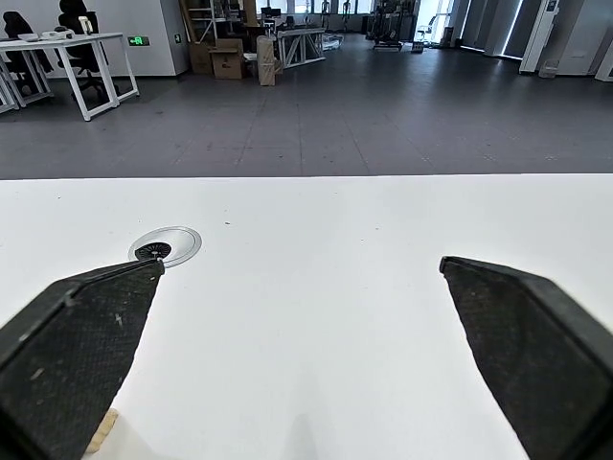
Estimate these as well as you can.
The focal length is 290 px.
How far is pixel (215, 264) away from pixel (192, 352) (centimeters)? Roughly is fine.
approximately 8 cm
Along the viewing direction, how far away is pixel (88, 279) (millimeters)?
approximately 67 mm
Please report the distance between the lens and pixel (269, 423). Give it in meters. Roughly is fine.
approximately 0.15 m
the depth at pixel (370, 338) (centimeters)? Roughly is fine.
approximately 19 cm
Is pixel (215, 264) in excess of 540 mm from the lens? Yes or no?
no
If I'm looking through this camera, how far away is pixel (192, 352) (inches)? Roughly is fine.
approximately 7 in
